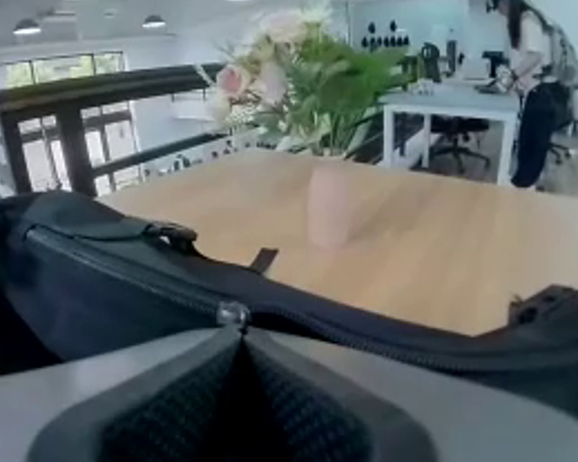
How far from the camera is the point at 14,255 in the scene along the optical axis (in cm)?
17.4

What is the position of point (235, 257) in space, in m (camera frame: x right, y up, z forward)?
(-0.072, -0.037, 0.458)

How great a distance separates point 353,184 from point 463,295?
368 mm

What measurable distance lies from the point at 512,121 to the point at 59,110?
6.685ft

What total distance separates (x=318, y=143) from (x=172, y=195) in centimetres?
39.8

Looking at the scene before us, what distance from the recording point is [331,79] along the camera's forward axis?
35.0cm

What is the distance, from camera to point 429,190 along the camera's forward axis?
2.075 ft

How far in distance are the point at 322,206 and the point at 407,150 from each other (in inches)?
115.32

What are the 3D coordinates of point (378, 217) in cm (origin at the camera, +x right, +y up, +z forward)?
(14.4, 2.0, 54.6)

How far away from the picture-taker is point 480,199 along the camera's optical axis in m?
0.581

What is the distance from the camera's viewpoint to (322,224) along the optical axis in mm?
462

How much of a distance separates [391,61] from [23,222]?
0.401 metres

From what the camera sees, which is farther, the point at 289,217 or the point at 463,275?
the point at 289,217

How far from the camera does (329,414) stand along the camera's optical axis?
0.079 meters

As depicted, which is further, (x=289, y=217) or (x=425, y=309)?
(x=289, y=217)

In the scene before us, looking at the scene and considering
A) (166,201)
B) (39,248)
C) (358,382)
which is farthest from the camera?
(166,201)

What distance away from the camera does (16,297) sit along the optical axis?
0.170 meters

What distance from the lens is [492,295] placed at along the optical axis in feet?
1.172

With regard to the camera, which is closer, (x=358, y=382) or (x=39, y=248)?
(x=358, y=382)

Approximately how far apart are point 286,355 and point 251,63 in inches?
12.44

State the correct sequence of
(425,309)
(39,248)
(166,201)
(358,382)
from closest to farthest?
(358,382)
(39,248)
(425,309)
(166,201)

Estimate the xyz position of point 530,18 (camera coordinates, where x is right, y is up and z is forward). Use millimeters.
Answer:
(1688, 1333, 1780)

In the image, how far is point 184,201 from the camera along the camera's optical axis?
633 mm
